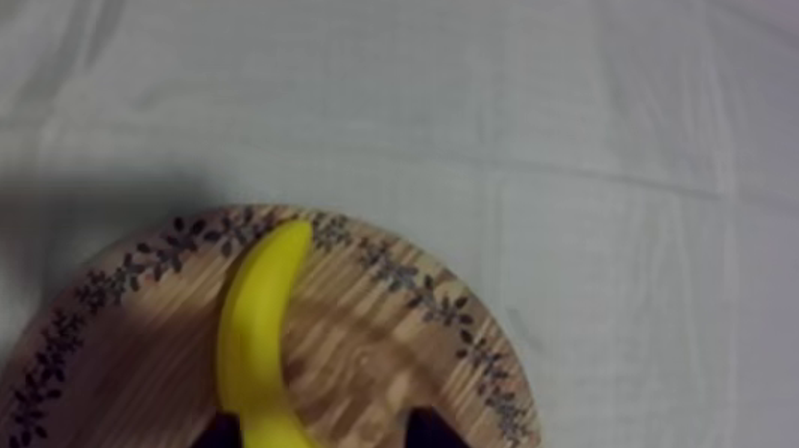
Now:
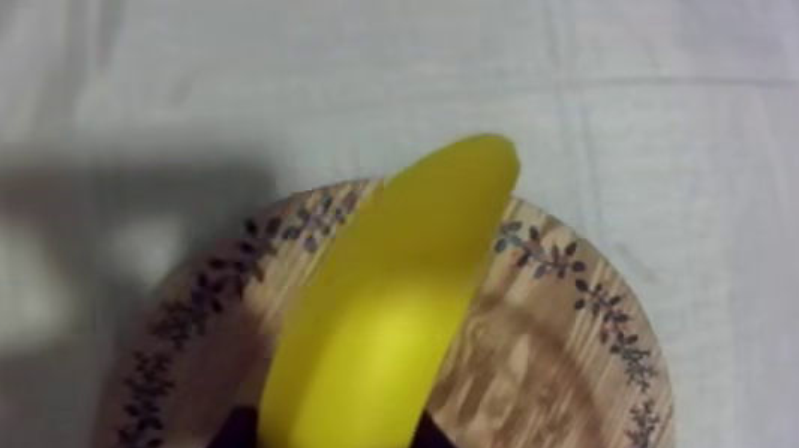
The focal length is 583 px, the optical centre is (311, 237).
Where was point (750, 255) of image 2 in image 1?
[643, 346]
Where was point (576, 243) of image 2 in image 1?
[467, 298]
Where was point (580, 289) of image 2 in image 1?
[464, 340]
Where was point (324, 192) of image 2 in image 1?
[247, 208]
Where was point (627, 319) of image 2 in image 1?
[506, 377]
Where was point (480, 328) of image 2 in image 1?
[364, 357]
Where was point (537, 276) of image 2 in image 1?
[425, 320]
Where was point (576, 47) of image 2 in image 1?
[504, 130]
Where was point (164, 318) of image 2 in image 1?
[88, 285]
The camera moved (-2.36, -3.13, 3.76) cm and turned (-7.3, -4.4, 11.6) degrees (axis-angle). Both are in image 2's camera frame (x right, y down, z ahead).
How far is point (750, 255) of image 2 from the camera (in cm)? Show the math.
In image 1: (643, 346)
Lens distortion: too large to triangulate
Depth by eye ~ 30.7 cm
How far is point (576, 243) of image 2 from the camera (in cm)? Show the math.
In image 1: (467, 298)
Lens distortion: too large to triangulate
Depth by eye ~ 29.0 cm
